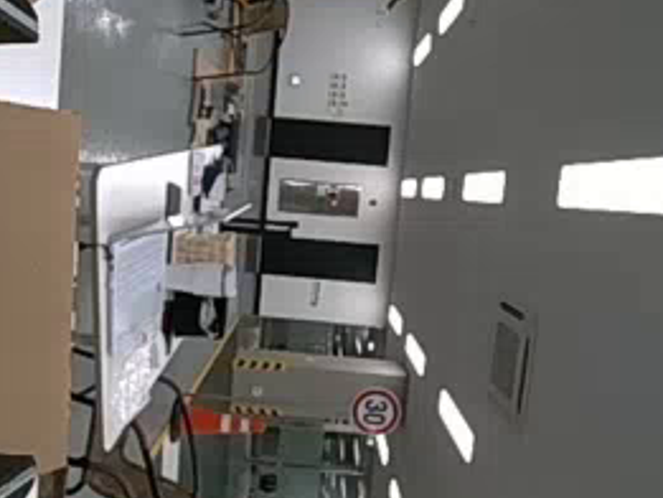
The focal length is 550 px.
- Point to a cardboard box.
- (6, 278)
